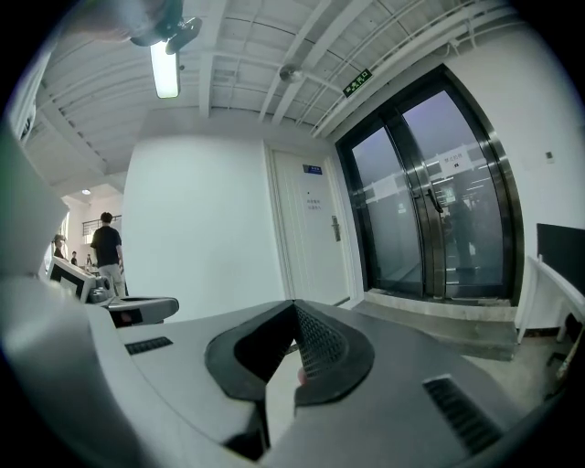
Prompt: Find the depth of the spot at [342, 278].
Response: approx. 1.69m

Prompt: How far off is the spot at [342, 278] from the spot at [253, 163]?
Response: approx. 1.73m

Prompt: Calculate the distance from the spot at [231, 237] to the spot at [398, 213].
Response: approx. 1.83m

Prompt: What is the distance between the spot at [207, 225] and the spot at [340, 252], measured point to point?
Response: approx. 1.53m

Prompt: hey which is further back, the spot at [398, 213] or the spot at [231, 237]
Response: the spot at [398, 213]

